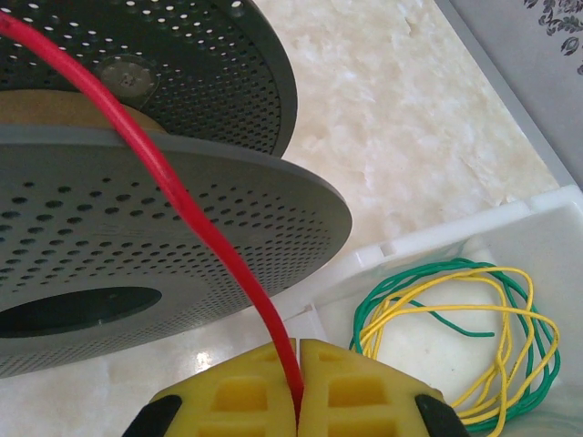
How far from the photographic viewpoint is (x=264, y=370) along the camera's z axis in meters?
0.073

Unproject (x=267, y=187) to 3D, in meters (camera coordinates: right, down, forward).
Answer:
(-0.005, -0.008, 0.078)

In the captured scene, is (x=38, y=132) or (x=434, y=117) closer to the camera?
(x=38, y=132)

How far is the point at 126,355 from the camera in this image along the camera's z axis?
0.694ft

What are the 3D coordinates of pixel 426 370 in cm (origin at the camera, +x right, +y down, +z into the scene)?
(8.6, 9.4, 22.6)

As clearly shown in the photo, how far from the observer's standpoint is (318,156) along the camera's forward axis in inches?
11.11

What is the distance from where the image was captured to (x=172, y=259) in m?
0.094

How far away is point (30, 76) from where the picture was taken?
0.103 meters

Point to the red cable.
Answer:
(173, 182)

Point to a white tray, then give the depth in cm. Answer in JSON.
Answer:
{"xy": [438, 238], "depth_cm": 18.0}

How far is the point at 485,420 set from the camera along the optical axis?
8.14 inches

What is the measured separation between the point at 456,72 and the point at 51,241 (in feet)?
1.205

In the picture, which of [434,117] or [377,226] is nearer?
[377,226]

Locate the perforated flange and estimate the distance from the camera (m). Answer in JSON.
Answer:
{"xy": [136, 238], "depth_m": 0.079}

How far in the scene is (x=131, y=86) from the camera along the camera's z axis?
11.9 cm

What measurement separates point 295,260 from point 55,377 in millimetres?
173

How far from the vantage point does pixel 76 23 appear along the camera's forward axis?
0.095 metres

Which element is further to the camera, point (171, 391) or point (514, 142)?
point (514, 142)

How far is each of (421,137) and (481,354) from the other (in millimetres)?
173

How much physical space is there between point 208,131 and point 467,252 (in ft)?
0.583
